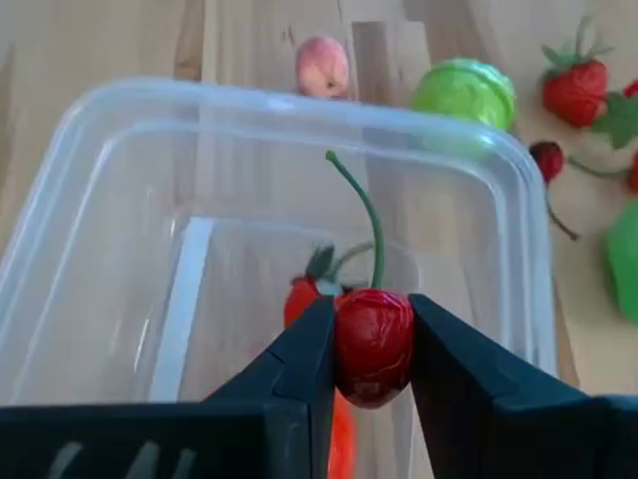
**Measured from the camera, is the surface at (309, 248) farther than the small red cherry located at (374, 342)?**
yes

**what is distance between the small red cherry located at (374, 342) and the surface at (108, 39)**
25.3 cm

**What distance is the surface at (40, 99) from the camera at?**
23.7 cm

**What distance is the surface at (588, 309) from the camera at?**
20.8 cm

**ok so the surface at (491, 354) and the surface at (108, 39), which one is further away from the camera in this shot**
the surface at (108, 39)

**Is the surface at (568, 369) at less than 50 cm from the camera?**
yes

